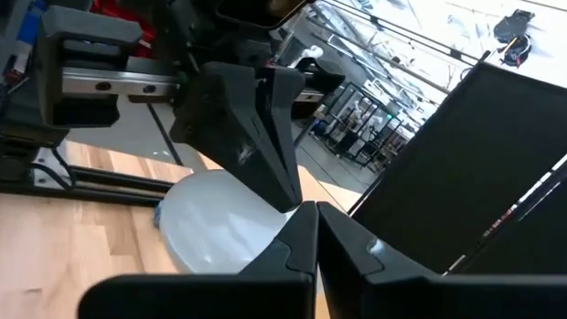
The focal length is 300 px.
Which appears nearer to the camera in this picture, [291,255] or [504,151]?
[291,255]

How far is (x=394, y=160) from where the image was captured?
1.347m

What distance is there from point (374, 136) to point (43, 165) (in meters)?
5.425

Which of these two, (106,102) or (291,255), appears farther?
(106,102)

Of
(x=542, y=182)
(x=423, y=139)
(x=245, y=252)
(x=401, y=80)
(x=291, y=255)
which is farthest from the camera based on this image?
(x=401, y=80)

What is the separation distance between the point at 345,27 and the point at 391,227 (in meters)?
5.080

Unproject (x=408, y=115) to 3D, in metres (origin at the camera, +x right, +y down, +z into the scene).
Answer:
(2.202, -0.775, 5.162)

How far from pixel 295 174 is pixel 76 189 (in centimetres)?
50.4

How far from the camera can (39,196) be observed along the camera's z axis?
47.0 cm

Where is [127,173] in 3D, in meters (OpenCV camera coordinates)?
(-0.342, 0.030, 0.649)

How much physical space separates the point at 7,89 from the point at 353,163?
549.8 centimetres

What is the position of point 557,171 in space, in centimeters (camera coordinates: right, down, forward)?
(91.8, 4.0, 96.7)

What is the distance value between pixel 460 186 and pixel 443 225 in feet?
0.547

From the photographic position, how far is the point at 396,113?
17.296 feet

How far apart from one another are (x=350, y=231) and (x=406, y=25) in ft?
17.346

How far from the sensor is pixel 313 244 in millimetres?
71

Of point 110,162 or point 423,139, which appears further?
point 423,139

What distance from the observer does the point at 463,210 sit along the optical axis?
111.0 cm

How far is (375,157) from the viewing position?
5.433 m

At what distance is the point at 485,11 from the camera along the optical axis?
12.556 ft

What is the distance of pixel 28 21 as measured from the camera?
14.45 inches

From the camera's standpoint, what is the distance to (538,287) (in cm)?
3.4

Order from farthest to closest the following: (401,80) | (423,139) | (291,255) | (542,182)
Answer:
(401,80) → (423,139) → (542,182) → (291,255)
